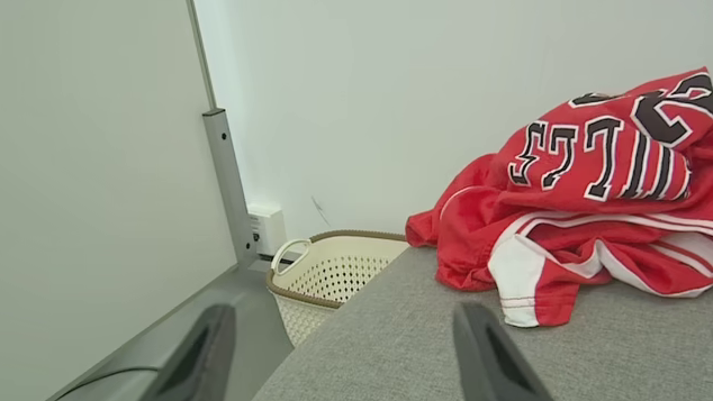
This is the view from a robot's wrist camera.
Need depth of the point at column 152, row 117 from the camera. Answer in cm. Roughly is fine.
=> 84 cm
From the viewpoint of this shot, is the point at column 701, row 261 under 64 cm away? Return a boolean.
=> true
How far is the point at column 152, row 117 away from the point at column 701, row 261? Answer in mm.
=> 749 mm
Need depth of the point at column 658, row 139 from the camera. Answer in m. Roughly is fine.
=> 0.35 m
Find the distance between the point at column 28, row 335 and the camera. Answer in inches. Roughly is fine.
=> 27 in
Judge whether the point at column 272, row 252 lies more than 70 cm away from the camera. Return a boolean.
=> true
